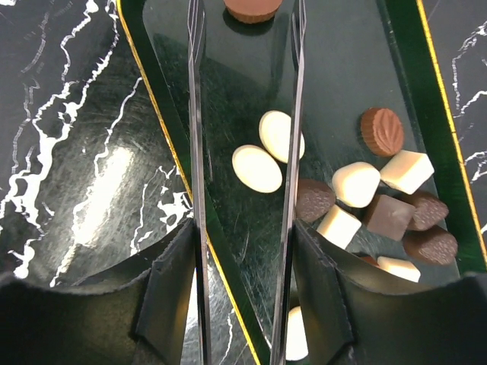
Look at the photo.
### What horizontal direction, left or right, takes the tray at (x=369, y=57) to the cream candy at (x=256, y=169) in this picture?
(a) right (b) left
b

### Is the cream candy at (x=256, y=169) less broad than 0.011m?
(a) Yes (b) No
b

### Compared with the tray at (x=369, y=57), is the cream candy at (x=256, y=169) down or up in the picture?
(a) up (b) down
b

